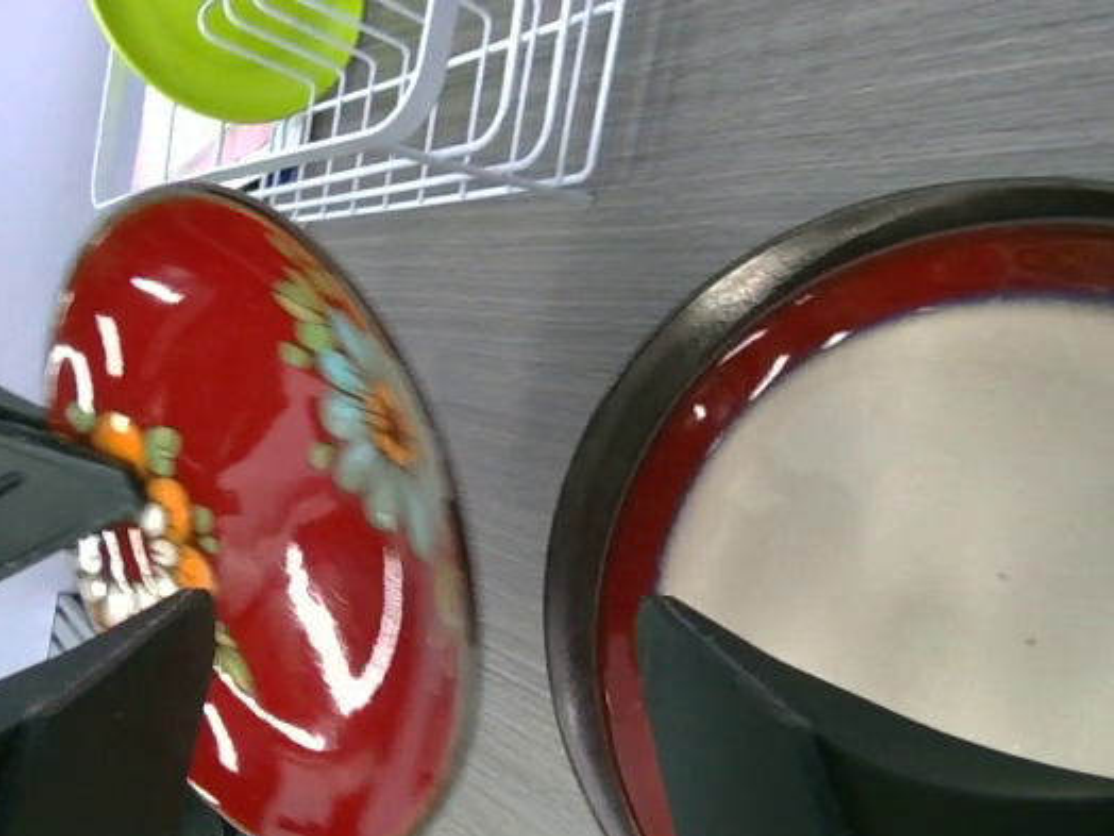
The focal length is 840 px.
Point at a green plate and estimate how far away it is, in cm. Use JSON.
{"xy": [209, 79], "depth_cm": 44.5}
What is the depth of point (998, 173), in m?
0.223
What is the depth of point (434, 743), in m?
0.154
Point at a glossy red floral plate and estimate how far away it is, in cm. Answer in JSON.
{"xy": [217, 356], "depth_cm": 18.8}
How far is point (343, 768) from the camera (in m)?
0.182
